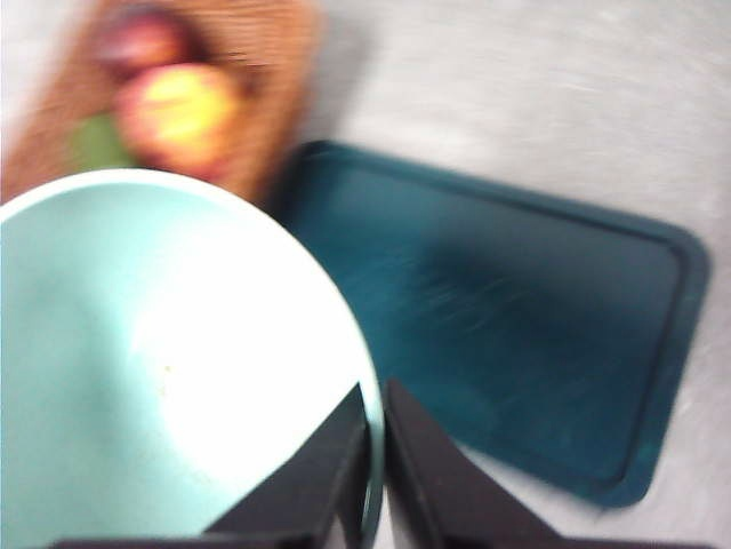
1. Which is closest to the camera between the mint-green bowl located at (149, 365) and the black tray located at (514, 319)?
the mint-green bowl
2. Which is closest to the camera between the spot at pixel (401, 487) and the spot at pixel (166, 60)?
the spot at pixel (401, 487)
3. Which is closest to the camera between the spot at pixel (163, 494) and the spot at pixel (155, 126)?
the spot at pixel (163, 494)
4. Which is closest to the camera between the spot at pixel (584, 519) and the spot at pixel (79, 88)?
the spot at pixel (584, 519)
5. Depth estimate for the spot at pixel (90, 415), please. (in inches)
6.2 inches
6. how far is it the black tray located at (514, 319) to the mint-green bowl located at (149, 365)
(in inches)
8.1 inches
